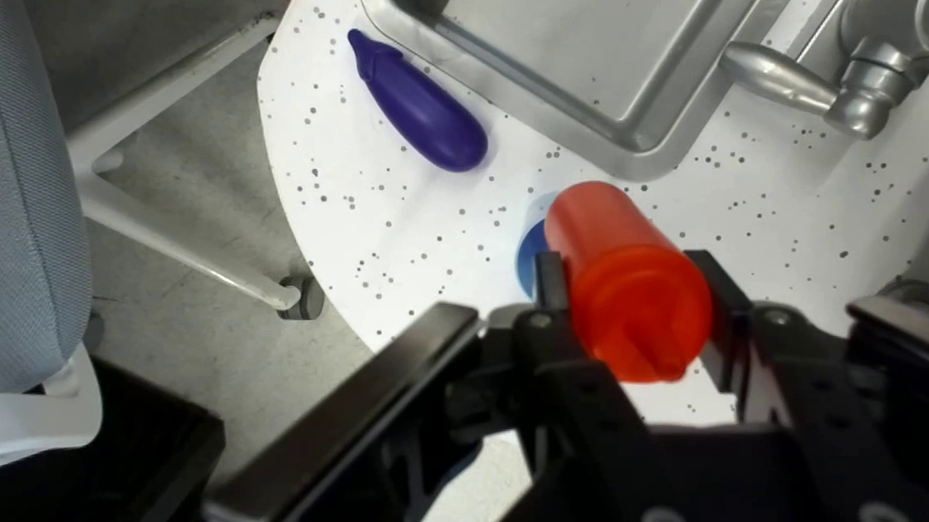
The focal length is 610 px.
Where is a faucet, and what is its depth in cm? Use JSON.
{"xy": [900, 32], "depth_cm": 24.2}
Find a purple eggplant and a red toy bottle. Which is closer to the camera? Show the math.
Purple eggplant: at (427, 111), depth ~ 28.5 cm
Red toy bottle: at (630, 289), depth ~ 14.0 cm
Compare the depths: 14.0 < 28.5
Closer: red toy bottle
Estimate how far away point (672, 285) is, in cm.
14.0
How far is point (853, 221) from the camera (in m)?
0.320
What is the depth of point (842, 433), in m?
0.083
